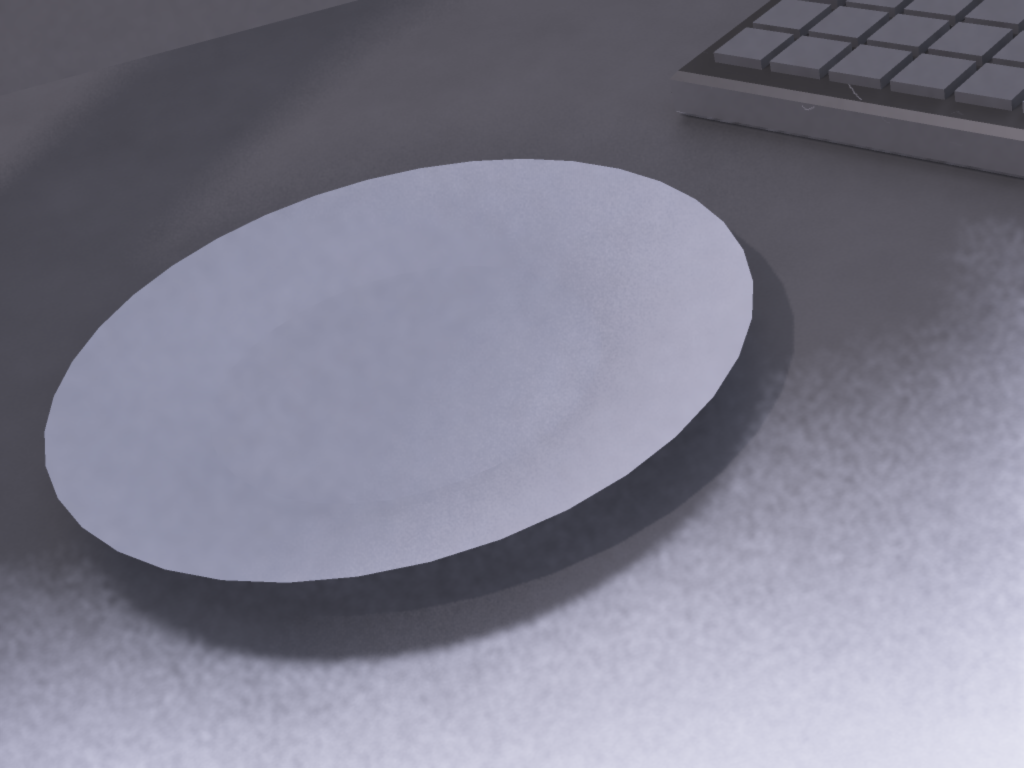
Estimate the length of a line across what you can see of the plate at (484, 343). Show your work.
Physical span ~ 16.7 cm
Edge pixels: (50, 477), (747, 263)
Apparent span = sqrt((747 - 50)**2 + (477 - 263)**2) = 729 px
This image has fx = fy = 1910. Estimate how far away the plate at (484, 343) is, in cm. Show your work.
Depth = focal length * physical span / apparent span = 1910 * 16.7 / 729 = 43.8 cm
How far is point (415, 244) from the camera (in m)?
0.498
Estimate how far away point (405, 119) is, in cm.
57.9
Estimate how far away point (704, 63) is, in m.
0.534
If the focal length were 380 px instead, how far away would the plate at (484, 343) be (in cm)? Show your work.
Depth = focal length * physical span / apparent span = 380 * 16.7 / 729 = 8.7 cm
